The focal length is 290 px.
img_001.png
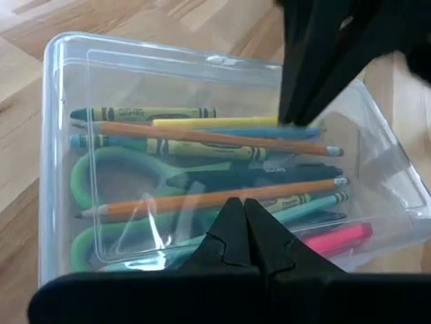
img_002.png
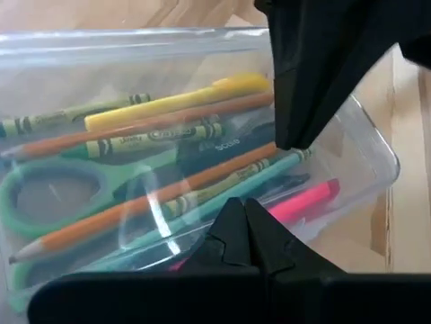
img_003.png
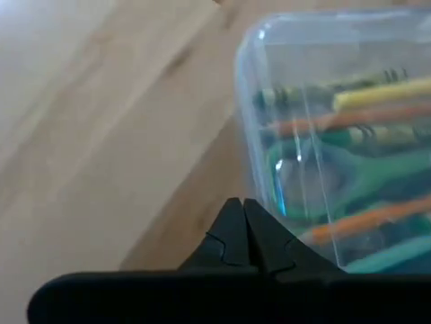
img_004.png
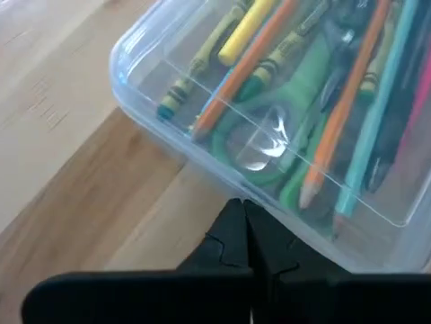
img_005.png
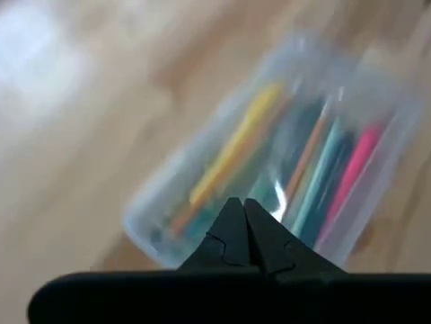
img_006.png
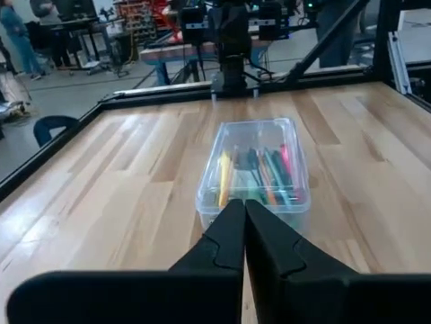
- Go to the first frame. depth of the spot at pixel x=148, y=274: 4 cm.
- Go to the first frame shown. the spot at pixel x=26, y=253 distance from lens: 13 cm.
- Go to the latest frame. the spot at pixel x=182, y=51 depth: 189 cm.
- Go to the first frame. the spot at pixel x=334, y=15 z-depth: 12 cm.
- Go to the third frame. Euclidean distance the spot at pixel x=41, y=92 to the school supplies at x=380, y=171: 19 cm.
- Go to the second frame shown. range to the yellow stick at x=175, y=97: 21 cm.
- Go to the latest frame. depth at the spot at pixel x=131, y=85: 385 cm.
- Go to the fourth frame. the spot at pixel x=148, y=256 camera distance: 14 cm.
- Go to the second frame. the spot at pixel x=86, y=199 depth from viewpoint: 16 cm.
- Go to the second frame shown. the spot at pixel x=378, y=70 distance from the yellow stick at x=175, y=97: 25 cm.
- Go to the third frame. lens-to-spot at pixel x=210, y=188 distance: 15 cm.
